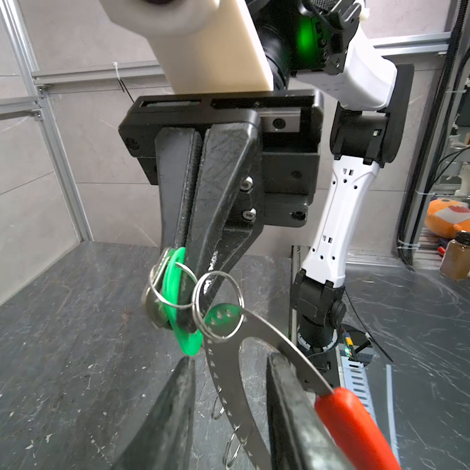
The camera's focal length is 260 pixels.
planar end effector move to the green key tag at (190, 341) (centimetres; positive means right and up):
[-1.5, +0.0]
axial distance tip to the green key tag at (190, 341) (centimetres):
1.3
